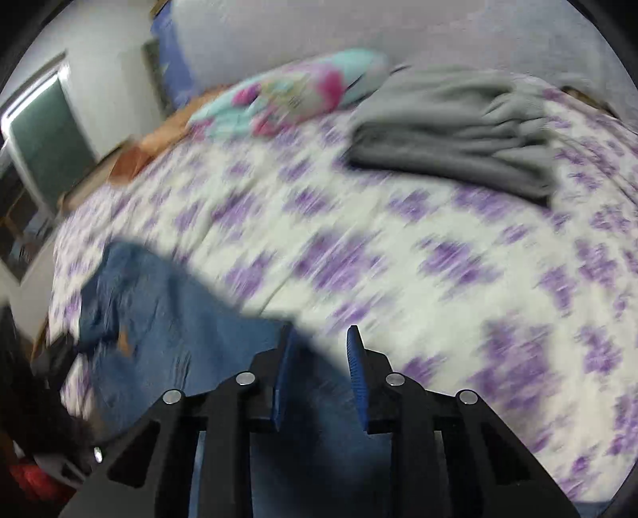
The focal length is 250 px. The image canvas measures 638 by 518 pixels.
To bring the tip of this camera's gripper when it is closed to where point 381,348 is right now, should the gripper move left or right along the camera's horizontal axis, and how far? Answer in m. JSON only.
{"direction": "right", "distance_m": 0.037}

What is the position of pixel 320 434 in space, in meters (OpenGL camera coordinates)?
(0.000, -0.084, -0.105)

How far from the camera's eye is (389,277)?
179 mm

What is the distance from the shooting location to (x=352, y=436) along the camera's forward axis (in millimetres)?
102

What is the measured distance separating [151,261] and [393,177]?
0.28 metres

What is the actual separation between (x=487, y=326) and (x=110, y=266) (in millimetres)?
345

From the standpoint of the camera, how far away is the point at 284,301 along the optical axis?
0.19 metres

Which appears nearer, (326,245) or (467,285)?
(467,285)

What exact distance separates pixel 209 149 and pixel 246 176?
0.805ft

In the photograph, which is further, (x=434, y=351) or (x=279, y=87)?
(x=279, y=87)

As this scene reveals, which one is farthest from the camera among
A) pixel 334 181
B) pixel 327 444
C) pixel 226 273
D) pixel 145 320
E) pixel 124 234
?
pixel 124 234

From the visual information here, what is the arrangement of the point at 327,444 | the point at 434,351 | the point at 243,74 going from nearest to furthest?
the point at 327,444
the point at 434,351
the point at 243,74

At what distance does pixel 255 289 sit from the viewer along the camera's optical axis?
204 millimetres

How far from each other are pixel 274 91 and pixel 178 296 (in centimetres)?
36.3

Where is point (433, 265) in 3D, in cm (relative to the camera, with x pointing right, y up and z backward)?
(8.7, 0.4, -17.5)

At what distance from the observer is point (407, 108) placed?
21.5 centimetres

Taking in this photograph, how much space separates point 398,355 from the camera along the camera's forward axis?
5.51 inches

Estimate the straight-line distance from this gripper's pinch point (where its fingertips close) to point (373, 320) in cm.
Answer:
4.7

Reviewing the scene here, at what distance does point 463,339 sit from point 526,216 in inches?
6.29

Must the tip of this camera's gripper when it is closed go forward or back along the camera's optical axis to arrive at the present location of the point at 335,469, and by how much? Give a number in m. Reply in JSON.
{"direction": "back", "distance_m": 0.038}

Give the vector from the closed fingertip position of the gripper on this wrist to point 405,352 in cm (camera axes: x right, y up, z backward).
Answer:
(5.1, -1.5, -1.1)

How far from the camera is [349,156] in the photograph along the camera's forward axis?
0.838 feet

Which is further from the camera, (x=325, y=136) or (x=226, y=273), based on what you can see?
(x=325, y=136)

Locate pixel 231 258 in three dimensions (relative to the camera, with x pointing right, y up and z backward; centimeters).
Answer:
(-8.9, 1.2, -23.5)

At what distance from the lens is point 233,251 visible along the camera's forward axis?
24.2 centimetres

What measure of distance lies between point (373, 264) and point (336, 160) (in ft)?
0.61

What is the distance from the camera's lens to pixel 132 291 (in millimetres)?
174
